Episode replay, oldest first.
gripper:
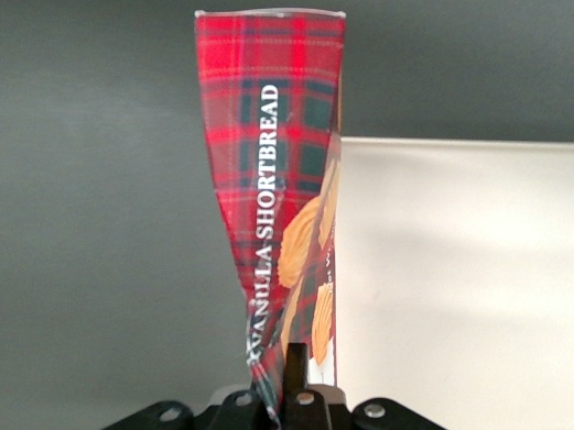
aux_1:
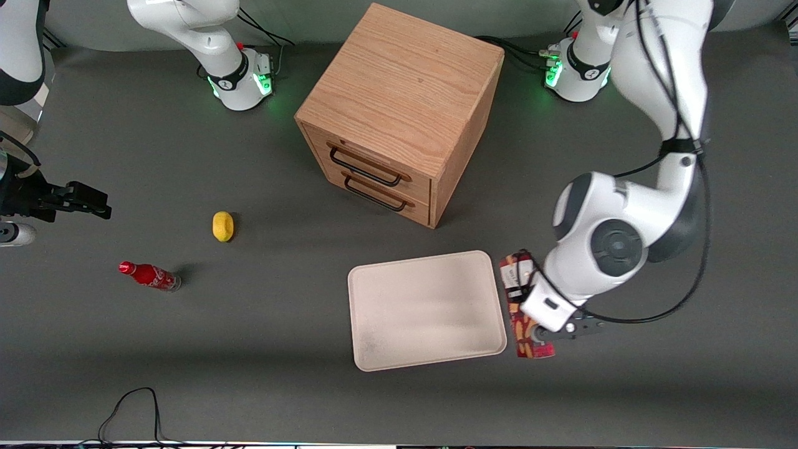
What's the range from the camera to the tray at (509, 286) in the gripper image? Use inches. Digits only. 13.8
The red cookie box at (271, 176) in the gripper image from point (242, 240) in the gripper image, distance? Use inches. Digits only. 0.7
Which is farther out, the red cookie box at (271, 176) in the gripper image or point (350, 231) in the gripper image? point (350, 231) in the gripper image
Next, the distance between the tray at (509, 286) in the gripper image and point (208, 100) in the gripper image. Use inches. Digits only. 12.9
